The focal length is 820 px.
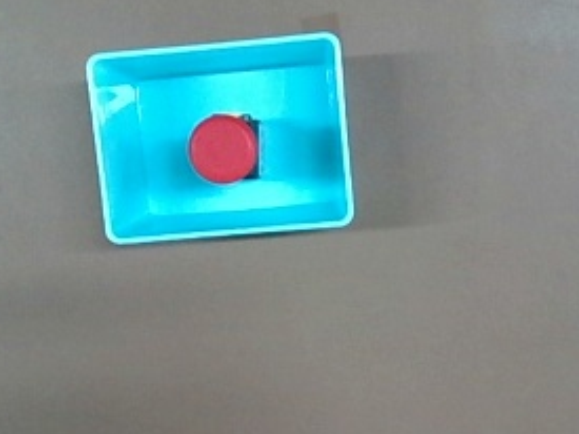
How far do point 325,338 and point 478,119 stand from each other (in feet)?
0.57

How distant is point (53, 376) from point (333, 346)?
0.635ft

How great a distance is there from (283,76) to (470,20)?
0.407 ft

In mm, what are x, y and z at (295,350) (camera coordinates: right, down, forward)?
(5, 90, 546)

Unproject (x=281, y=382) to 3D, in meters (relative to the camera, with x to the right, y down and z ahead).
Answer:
(-0.005, 0.112, 0.549)

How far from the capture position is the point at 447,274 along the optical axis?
534 millimetres

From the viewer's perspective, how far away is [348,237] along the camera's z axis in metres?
0.54

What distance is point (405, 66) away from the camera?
0.52 meters

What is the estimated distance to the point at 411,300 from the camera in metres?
0.54

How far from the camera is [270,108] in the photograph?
0.53m

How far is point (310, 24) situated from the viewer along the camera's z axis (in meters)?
0.53

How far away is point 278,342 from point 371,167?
0.432 feet

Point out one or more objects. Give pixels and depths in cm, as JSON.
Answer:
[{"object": "cyan box", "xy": [121, 163], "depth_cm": 50.4}]

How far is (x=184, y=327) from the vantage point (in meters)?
0.55

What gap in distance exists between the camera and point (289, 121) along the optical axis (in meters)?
0.53
